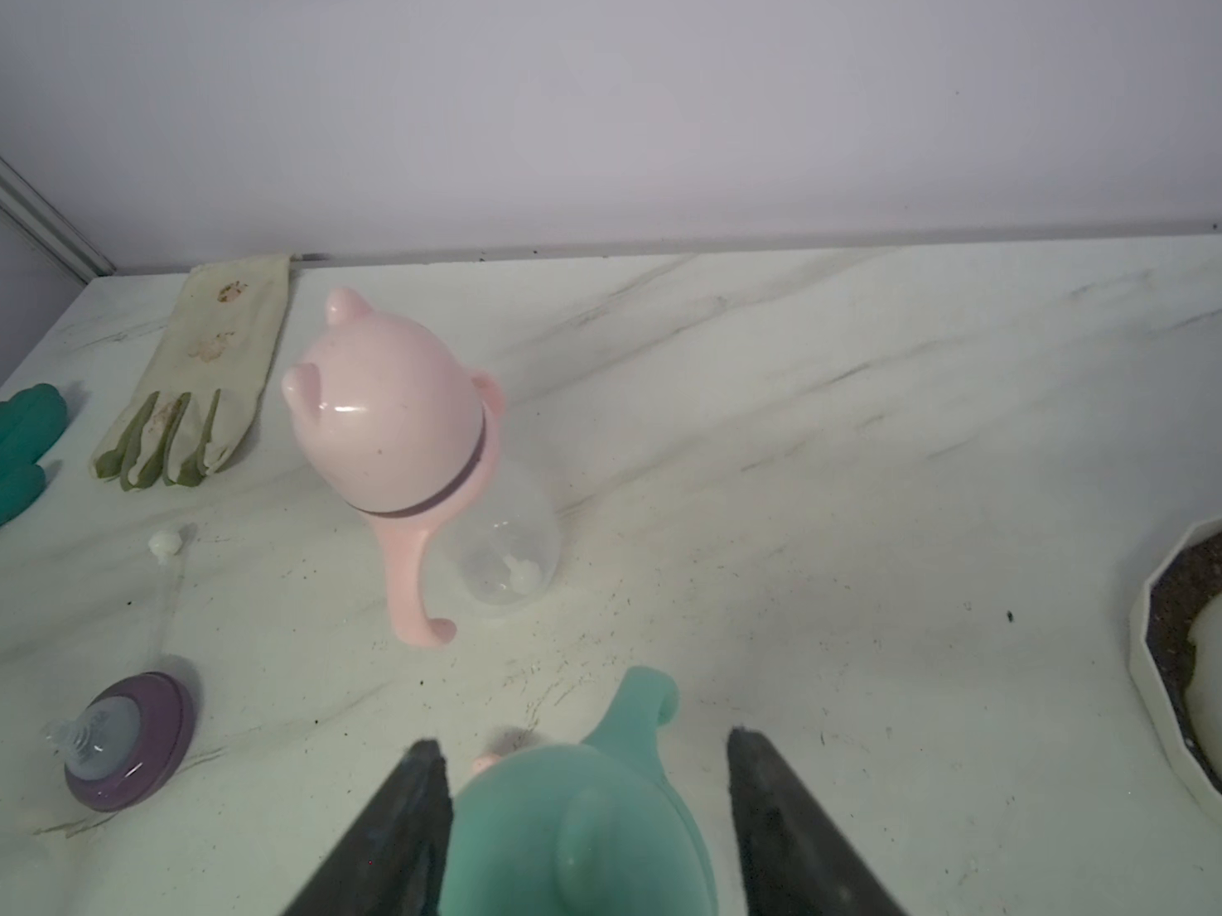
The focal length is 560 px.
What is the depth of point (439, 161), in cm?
47.3
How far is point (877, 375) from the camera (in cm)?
35.8
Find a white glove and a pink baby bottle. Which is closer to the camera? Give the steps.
White glove: pixel (182, 424), depth ≈ 46.1 cm
Pink baby bottle: pixel (392, 413), depth ≈ 19.1 cm
Comparison: 19.1 < 46.1
Answer: pink baby bottle
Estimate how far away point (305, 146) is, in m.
0.487
